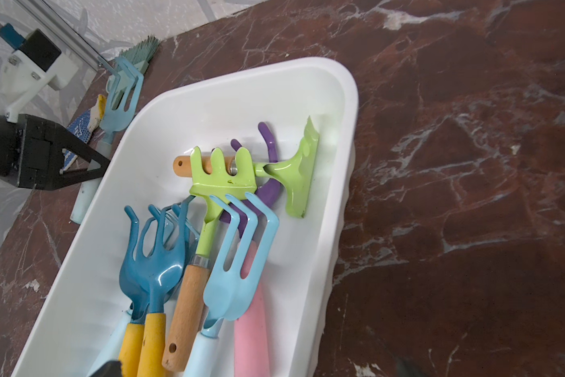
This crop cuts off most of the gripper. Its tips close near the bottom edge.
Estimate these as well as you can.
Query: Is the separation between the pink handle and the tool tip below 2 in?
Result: No
